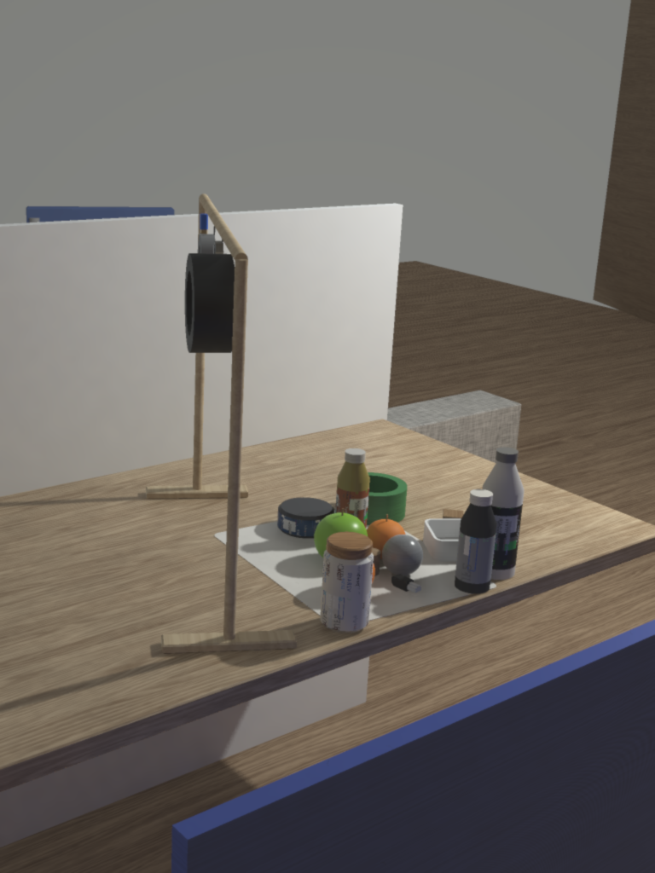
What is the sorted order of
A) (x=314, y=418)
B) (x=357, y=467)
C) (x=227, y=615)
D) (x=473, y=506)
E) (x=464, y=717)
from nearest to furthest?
1. (x=464, y=717)
2. (x=227, y=615)
3. (x=473, y=506)
4. (x=357, y=467)
5. (x=314, y=418)

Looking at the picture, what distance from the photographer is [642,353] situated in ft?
18.827

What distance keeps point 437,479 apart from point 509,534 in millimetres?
404

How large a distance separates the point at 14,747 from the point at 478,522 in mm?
667

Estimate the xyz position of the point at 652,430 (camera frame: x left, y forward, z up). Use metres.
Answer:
(-1.240, 4.551, 0.024)

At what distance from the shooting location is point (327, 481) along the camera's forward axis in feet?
6.540

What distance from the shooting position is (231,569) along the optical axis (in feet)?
4.577

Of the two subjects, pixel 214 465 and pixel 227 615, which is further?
pixel 214 465

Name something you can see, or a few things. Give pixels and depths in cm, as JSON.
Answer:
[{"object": "bottle", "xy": [476, 544], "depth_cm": 158.6}]

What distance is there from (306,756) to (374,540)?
83.2cm

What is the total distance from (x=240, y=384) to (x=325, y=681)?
1.260 meters

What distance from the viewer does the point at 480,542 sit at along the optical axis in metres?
1.585

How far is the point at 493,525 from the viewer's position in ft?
5.207

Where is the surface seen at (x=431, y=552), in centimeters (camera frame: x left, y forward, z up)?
(-14.9, 172.0, -16.8)

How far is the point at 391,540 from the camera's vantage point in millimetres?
1638

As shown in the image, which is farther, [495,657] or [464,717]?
[495,657]

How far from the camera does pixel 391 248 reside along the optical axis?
223.3 centimetres

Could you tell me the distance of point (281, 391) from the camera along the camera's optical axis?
2.158 meters
